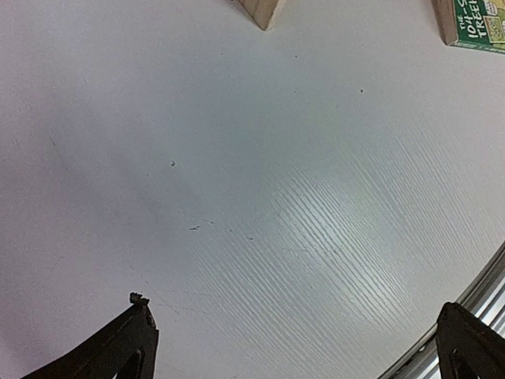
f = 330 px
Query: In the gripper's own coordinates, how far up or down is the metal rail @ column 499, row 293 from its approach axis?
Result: down by 0.239 metres
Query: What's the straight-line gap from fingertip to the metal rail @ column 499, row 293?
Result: 0.410 metres
